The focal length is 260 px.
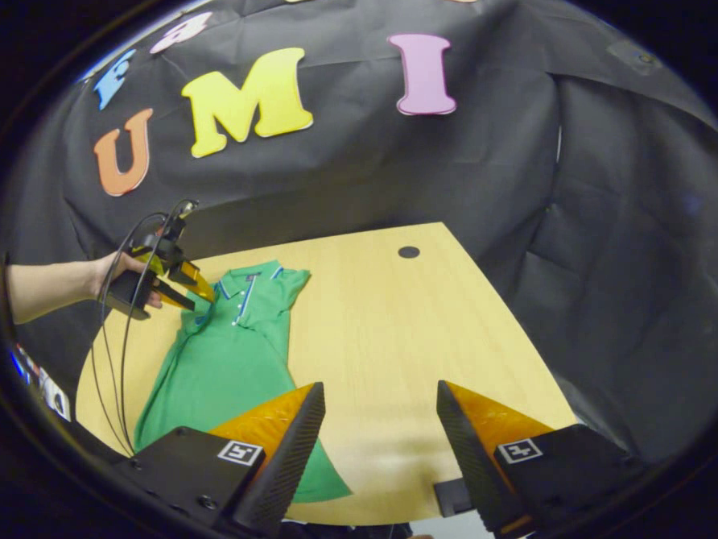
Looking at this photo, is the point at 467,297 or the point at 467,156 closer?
the point at 467,297

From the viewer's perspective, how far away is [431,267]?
554 millimetres

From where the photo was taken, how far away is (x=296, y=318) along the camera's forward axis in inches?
18.66

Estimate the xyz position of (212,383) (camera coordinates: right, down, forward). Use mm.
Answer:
(-252, 216, 346)

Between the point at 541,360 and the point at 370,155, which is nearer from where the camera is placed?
the point at 541,360

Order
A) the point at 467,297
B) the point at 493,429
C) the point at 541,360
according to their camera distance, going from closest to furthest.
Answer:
the point at 493,429 < the point at 541,360 < the point at 467,297

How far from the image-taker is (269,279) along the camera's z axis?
577 mm

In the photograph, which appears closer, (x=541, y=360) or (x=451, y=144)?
(x=541, y=360)

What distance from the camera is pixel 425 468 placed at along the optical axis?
0.212 m

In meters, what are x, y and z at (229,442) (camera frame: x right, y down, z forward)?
(-0.049, 0.071, 0.065)

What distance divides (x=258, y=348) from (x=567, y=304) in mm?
906

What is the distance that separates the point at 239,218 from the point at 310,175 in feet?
0.810

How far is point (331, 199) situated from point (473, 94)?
507mm

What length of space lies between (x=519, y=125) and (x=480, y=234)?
0.412 meters

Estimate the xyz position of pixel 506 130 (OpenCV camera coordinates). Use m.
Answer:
(0.390, -0.434, 0.516)

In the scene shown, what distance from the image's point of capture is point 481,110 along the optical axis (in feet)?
1.616

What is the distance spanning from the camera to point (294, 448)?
0.079 metres

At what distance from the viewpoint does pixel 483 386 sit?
11.63 inches

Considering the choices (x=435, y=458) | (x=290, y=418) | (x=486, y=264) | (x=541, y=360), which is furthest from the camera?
(x=486, y=264)

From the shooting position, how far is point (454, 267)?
54.1 cm

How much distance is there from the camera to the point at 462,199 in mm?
667

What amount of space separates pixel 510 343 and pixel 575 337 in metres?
0.607

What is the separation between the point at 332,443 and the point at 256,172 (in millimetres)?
668
